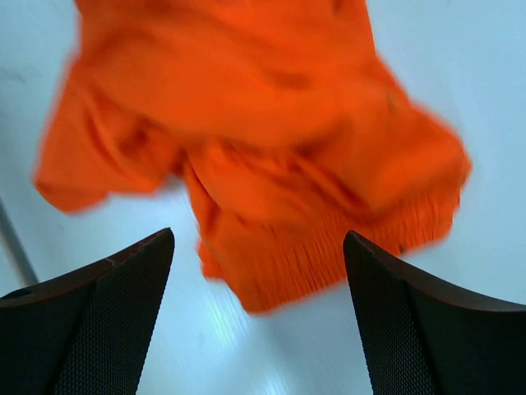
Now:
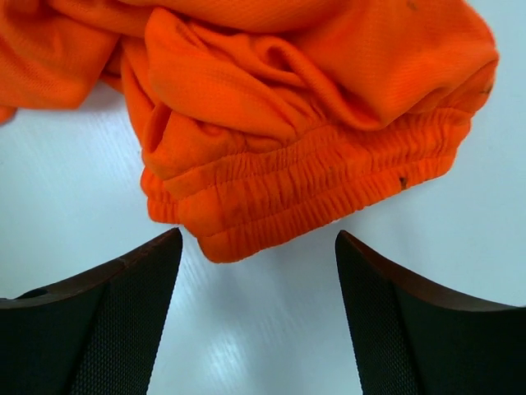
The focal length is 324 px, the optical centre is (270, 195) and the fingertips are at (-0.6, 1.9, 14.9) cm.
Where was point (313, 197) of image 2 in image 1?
[325, 264]
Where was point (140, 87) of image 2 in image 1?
[197, 179]
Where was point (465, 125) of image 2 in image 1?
[453, 201]
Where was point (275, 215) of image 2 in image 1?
[294, 278]
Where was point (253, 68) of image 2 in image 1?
[278, 176]
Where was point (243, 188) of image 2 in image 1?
[272, 260]
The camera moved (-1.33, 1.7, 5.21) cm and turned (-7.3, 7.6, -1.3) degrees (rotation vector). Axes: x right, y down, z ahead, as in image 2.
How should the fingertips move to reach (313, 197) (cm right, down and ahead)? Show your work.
Same point in image 1: (325, 264)
Lens distortion: small
With the camera's turn undone = (325, 264) rotated by (7.3, -7.6, 1.3) degrees = (280, 222)
Shift in x = 280 - 313 = -33 px
Pixels from centre = 280 - 270 = 10 px
Depth = (focal length * move right - pixels from centre * move ahead) / shift = (324 * (-1.33) - 10 * 5.21) / (-33) = (-430.92 - 52.1) / (-33) = -483.02 / (-33) = 14.6 cm
Right of the camera = (x - centre x) * depth / focal length = (313 - 270) * 14.6 / 324 = 1.9 cm
Down from the camera = (y - centre y) * depth / focal length = (197 - 195) * 14.6 / 324 = 0.1 cm
From the fingertips = (right, down, depth) - fingertips = (1.9, 0.1, 14.6) - (-0.6, 1.9, 14.9) = (2.5, -1.8, -0.3) cm
If I closed now, would that point be between the fingertips? maybe
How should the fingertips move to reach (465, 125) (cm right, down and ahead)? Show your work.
Same point in image 1: (453, 201)
Lens distortion: small
With the camera's turn undone = (453, 201) rotated by (7.3, -7.6, 1.3) degrees = (401, 164)
Shift in x = 401 - 465 = -64 px
Pixels from centre = 401 - 270 = 131 px
Depth = (focal length * move right - pixels from centre * move ahead) / shift = (324 * (-1.33) - 131 * 5.21) / (-64) = (-430.92 - 682.51) / (-64) = -1113.43 / (-64) = 17.4 cm
Right of the camera ~ 10.7 cm
Down from the camera ~ -3.8 cm
From the fingertips = (right, down, depth) - fingertips = (10.7, -3.8, 17.4) - (-0.6, 1.9, 14.9) = (11.3, -5.7, 2.5) cm
If I closed now, would that point be between the fingertips? no
